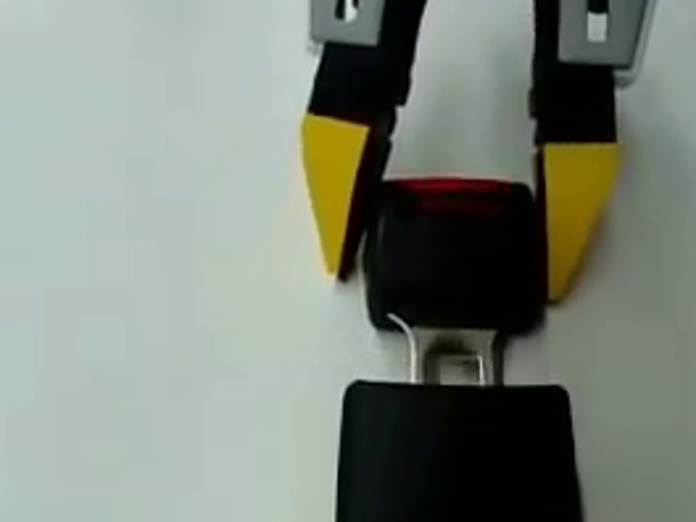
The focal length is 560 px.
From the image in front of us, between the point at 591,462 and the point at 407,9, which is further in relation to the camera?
the point at 407,9

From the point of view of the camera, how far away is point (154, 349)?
169mm

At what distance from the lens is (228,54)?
11.38 inches

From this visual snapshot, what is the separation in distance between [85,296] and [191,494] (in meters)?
0.088

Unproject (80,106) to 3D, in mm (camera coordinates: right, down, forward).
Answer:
(-151, -88, 280)

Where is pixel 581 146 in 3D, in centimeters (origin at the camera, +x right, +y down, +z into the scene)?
(6.3, -3.3, 14.3)

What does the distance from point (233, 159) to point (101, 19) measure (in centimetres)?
24.7

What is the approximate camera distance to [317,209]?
0.173 m

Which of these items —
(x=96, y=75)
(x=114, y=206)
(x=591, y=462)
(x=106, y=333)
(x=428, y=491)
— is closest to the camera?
(x=428, y=491)

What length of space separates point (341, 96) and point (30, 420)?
141mm

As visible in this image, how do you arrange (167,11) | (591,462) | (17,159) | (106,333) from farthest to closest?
(167,11) > (17,159) > (106,333) > (591,462)

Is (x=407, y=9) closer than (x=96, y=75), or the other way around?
(x=407, y=9)

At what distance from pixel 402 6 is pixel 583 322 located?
0.112 meters

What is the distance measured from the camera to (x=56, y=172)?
0.241 metres

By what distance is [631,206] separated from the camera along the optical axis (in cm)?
18.6

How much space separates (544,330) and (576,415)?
0.029m

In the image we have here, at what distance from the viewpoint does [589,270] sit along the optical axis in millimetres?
170

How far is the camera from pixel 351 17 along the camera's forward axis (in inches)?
6.40

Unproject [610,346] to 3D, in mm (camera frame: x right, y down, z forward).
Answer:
(77, 24, 151)

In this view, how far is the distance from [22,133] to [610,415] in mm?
316

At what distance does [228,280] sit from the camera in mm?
183

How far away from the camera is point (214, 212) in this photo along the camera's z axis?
0.206 meters

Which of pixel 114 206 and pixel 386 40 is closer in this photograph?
pixel 386 40
